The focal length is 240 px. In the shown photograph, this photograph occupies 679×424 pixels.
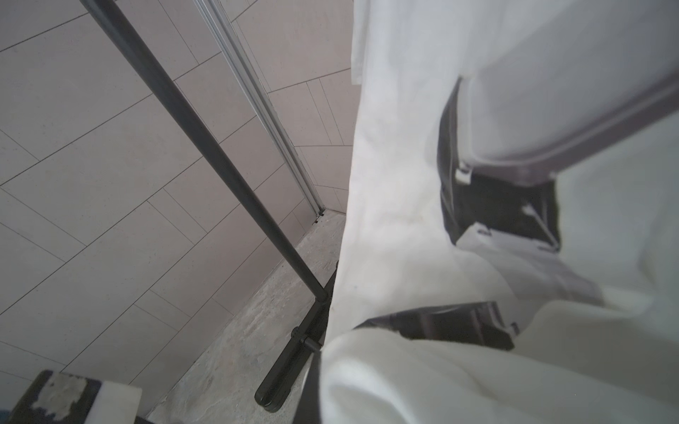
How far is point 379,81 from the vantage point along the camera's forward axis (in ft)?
0.456

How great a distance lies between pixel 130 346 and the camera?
0.523 metres

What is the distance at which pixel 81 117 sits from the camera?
1.330 ft

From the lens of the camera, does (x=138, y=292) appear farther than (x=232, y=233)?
No

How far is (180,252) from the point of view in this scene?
551 mm

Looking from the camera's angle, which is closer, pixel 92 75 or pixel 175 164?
pixel 92 75

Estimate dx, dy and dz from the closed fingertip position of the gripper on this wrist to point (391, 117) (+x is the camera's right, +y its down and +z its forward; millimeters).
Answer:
(37, -110, 48)

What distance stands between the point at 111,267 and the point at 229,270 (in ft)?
0.777

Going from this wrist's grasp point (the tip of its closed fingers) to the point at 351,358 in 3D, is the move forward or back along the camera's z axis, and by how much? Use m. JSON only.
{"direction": "back", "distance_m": 0.017}

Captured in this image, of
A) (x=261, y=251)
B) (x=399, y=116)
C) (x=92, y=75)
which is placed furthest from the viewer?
(x=261, y=251)

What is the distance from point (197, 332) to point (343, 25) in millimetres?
695

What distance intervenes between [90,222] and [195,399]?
37.9cm

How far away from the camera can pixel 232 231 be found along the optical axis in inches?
24.42

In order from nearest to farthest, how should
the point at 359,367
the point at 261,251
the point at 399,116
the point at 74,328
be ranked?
1. the point at 359,367
2. the point at 399,116
3. the point at 74,328
4. the point at 261,251

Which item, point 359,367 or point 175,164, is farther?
point 175,164

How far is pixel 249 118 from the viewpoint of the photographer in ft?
1.921

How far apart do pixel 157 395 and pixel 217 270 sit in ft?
0.971

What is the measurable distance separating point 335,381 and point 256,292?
601mm

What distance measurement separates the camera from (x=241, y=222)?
63.1 centimetres

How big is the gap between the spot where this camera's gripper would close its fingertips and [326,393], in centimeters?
2.5

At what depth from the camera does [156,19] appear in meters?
0.437

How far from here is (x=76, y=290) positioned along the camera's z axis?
0.446m

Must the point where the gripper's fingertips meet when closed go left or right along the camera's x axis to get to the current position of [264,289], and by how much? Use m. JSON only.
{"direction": "left", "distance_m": 0.167}

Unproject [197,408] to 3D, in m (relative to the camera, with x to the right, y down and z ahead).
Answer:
(-0.258, 0.339, 0.467)

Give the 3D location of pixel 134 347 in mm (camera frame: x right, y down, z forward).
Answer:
(-434, 256, 529)

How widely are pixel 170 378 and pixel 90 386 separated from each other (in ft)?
1.915

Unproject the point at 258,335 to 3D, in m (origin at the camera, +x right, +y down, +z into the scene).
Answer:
(-0.155, 0.228, 0.524)
